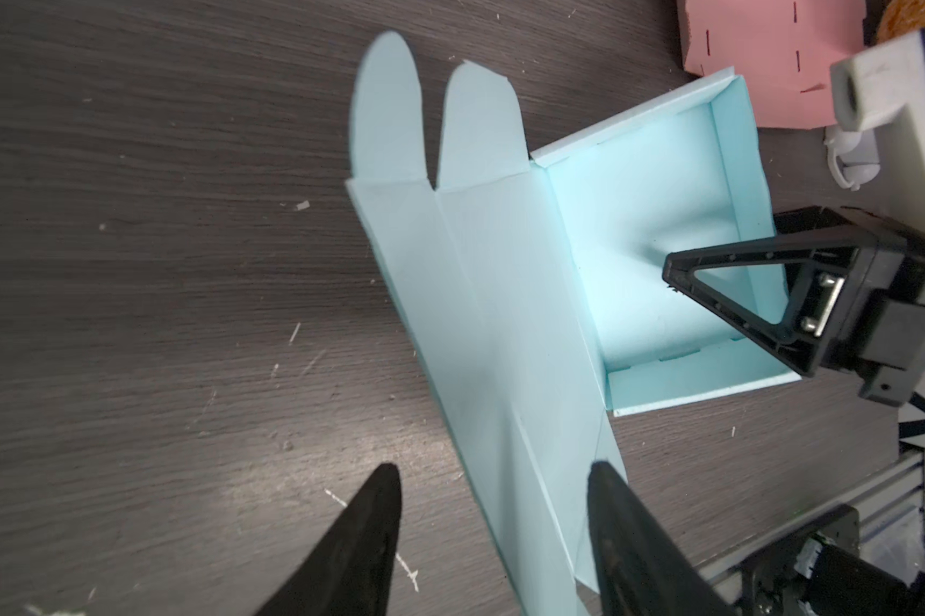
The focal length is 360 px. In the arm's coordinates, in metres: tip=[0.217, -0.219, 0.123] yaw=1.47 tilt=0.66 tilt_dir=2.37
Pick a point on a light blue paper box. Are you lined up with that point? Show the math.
Light blue paper box: at (568, 205)
Spot straight below the gripper: (395, 387)
Gap right in the image ≈ 0.107 m
Gap up in the image ≈ 0.100 m
Image right, in the arm's axes = (cos(yaw), sin(yaw)) = (cos(1.47), sin(1.47)) = (0.101, 0.995)
Image up, in the arm's axes = (-sin(yaw), cos(yaw)) = (-0.995, 0.101)
Move = gap right × image right + gap up × image up = 0.107 × (0.101, 0.995) + 0.100 × (-0.995, 0.101) = (-0.089, 0.117) m
Goal = tip + move = (0.217, -0.219) + (-0.089, 0.117) = (0.128, -0.102) m
Length of the move = √((-0.089)² + 0.117²) = 0.147 m
Lined up (within 0.02 m)? 0.147 ≥ 0.02, so no
